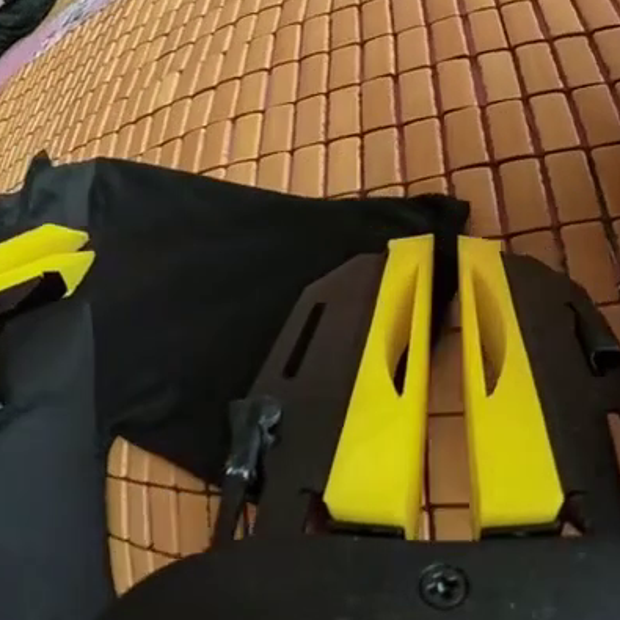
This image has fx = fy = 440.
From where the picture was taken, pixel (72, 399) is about 312 millimeters away.
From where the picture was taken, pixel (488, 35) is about 214 millimeters away.
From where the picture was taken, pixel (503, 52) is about 207 millimeters away.
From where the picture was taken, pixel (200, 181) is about 292 millimeters away.
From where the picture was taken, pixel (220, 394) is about 248 millimeters away.
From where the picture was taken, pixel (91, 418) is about 300 millimeters away.
